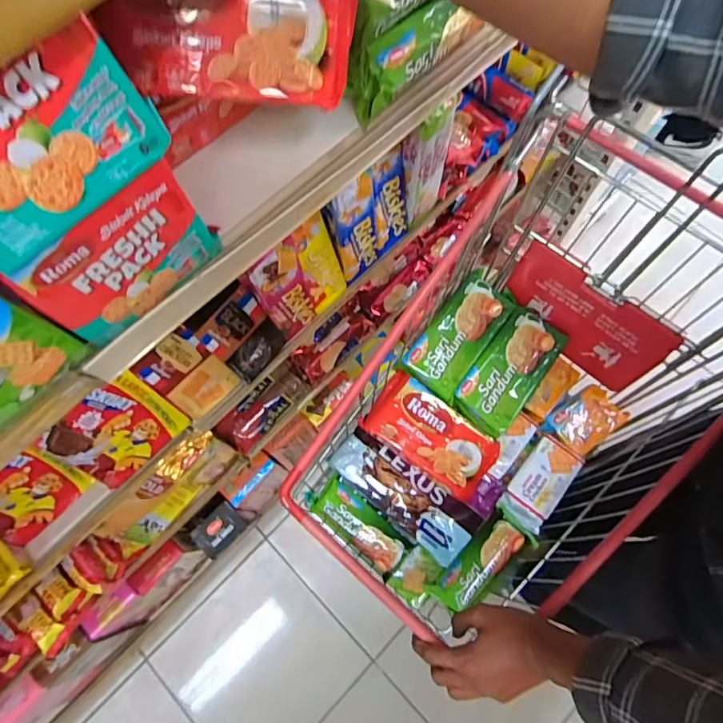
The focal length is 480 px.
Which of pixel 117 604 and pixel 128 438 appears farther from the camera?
pixel 117 604

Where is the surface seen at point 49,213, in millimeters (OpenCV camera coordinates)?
(-194, -92, 299)

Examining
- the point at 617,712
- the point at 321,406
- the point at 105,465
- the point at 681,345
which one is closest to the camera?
the point at 617,712

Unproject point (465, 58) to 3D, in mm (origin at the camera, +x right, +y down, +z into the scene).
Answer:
(104, -302, 480)

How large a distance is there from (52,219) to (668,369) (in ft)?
2.562

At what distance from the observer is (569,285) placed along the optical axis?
732 millimetres

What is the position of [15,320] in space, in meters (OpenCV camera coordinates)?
(-0.245, -0.029, 0.341)

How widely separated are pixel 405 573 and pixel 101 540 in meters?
0.500

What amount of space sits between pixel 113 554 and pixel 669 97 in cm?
92.3

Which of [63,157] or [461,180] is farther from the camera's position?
[461,180]

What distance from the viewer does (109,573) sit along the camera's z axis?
789 millimetres

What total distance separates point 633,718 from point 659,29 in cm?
42.7

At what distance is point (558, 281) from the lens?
73.9 centimetres

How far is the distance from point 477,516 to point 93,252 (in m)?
0.625

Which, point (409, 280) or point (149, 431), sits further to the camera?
point (409, 280)

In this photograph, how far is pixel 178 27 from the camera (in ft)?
1.117

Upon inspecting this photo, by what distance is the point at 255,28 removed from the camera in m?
0.344

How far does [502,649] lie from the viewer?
490mm

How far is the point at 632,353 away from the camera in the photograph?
735 millimetres

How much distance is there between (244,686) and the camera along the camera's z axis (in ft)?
4.893

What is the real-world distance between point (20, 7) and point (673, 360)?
0.797 m

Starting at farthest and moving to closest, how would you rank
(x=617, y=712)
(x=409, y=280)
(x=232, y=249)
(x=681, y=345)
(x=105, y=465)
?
(x=409, y=280)
(x=681, y=345)
(x=105, y=465)
(x=232, y=249)
(x=617, y=712)

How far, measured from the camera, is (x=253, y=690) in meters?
1.491
